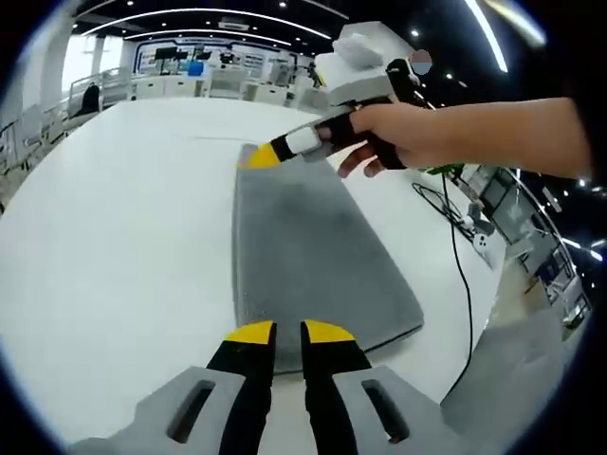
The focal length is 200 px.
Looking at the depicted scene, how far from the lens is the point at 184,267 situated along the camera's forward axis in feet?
0.538

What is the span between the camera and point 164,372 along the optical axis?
95 mm

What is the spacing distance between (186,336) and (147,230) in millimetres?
124

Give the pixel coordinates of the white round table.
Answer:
(104,237)

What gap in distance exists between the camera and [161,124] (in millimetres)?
394

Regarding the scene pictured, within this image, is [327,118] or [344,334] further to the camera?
[327,118]

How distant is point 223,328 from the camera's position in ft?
0.457

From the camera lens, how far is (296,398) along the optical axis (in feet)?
0.371

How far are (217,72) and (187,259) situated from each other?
8.916 feet

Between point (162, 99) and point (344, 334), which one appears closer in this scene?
point (344, 334)

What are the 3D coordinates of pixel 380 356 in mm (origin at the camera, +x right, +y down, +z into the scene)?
(82, 122, 155)

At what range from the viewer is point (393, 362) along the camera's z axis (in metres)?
0.153

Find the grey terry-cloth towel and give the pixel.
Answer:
(308,251)

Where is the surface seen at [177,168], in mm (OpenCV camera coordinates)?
(-190, -101, 271)

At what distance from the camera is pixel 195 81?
5.469 ft

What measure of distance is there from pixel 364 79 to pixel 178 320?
10.45 inches

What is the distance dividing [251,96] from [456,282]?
2.788 m

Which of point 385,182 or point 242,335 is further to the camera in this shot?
point 385,182

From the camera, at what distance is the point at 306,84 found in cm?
261.7
